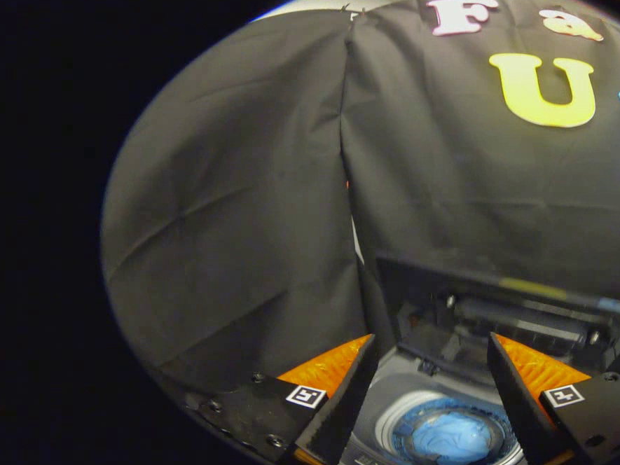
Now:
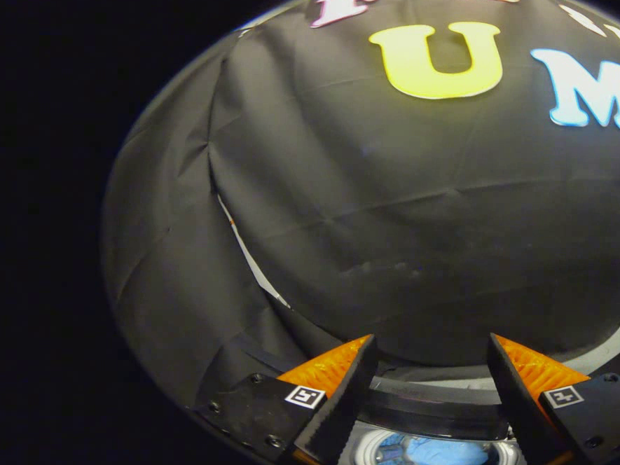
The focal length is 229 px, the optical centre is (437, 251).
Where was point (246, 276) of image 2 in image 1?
[346, 233]
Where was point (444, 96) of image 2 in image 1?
[548, 123]
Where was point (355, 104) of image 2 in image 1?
[478, 115]
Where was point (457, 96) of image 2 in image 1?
[558, 125]
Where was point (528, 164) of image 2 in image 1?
[607, 193]
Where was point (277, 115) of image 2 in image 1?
[408, 107]
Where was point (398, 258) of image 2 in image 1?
[483, 250]
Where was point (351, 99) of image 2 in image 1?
[475, 110]
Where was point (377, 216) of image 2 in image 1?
[476, 210]
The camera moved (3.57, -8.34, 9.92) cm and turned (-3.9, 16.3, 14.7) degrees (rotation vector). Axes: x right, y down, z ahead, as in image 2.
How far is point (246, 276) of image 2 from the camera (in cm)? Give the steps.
Same point in image 1: (346, 233)
Lens distortion: too large to triangulate
Estimated depth ≈ 44.0 cm
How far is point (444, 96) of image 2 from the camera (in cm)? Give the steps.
Same point in image 1: (548, 123)
Lens distortion: too large to triangulate
Estimated depth ≈ 40.9 cm
